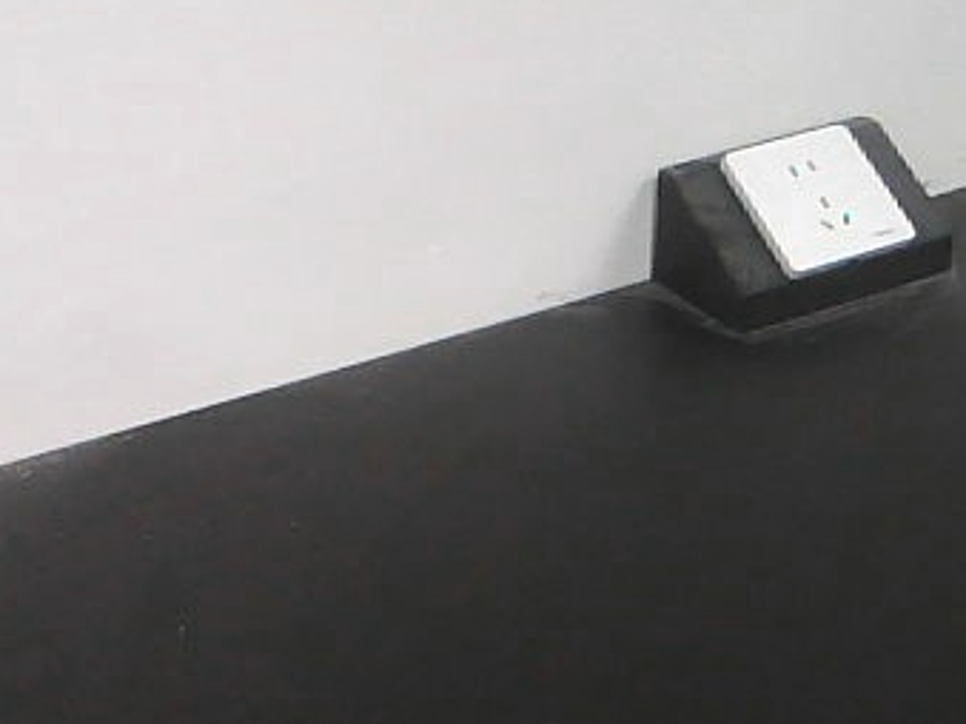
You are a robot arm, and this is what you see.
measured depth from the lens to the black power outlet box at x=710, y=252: 78cm
